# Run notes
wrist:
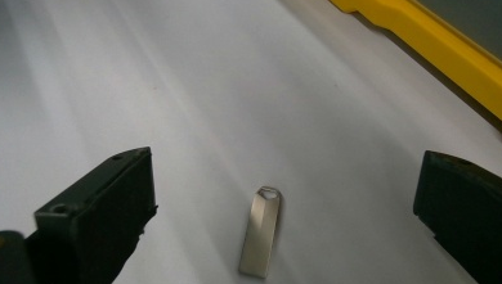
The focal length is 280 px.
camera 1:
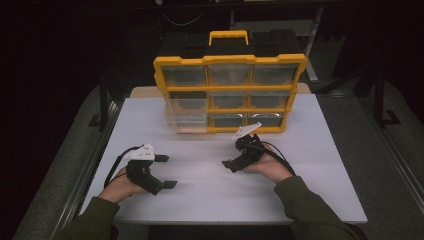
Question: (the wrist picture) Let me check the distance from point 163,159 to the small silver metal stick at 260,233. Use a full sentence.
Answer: The distance separating point 163,159 and the small silver metal stick at 260,233 is roughly 6.2 centimetres.

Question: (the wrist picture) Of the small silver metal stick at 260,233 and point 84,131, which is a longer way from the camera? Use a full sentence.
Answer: In terms of distance to the camera, between the small silver metal stick at 260,233 and point 84,131 the larger belongs to point 84,131.

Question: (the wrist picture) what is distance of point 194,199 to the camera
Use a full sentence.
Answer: In camera coordinates, point 194,199 has a depth of 13.5 centimetres.

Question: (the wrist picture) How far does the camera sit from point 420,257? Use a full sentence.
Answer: Point 420,257 sits 11.7 centimetres from the camera.

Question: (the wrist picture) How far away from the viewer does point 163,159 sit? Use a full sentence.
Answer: The estimated depth of point 163,159 from the camera is 14.5 centimetres.

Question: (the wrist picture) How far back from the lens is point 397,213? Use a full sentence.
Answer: The z-distance from the camera to point 397,213 is 12.6 centimetres.

